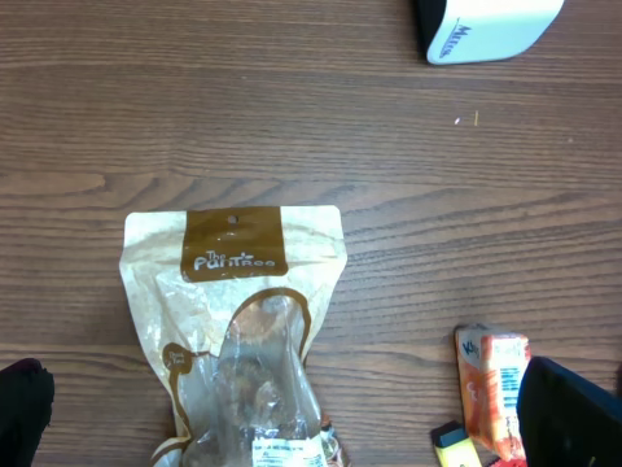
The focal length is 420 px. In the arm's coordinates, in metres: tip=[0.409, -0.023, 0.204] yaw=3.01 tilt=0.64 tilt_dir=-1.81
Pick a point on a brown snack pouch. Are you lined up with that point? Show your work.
Brown snack pouch: at (230, 271)
Spot straight below the gripper: (249, 335)
Error right in the picture ≈ -0.013 m
Error up in the picture ≈ 0.041 m
Picture right, in the arm's axes = (cos(yaw), sin(yaw)) = (cos(3.01), sin(3.01)) = (-0.991, 0.131)
Picture up, in the arm's axes = (-sin(yaw), cos(yaw)) = (-0.131, -0.991)
Move = error right × picture right + error up × picture up = -0.013 × (-0.991, 0.131) + 0.041 × (-0.131, -0.991) = (0.008, -0.042) m
Target = tip + move = (0.409, -0.023) + (0.008, -0.042) = (0.417, -0.065) m
Length of the move = √(0.008² + (-0.042)²) = 0.043 m
Lined up (within 0.02 m)? 0.043 ≥ 0.02, so no
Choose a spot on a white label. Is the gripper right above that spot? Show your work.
White label: at (293, 448)
Spot straight below the gripper: (249, 335)
Error right in the picture ≈ 0.028 m
Error up in the picture ≈ -0.069 m
Picture right, in the arm's axes = (cos(yaw), sin(yaw)) = (cos(3.01), sin(3.01)) = (-0.991, 0.131)
Picture up, in the arm's axes = (-sin(yaw), cos(yaw)) = (-0.131, -0.991)
Move = error right × picture right + error up × picture up = 0.028 × (-0.991, 0.131) + (-0.069) × (-0.131, -0.991) = (-0.019, 0.072) m
Target = tip + move = (0.409, -0.023) + (-0.019, 0.072) = (0.390, 0.049) m
Length of the move = √((-0.019)² + 0.072²) = 0.074 m
Lined up (within 0.02 m)? 0.074 ≥ 0.02, so no
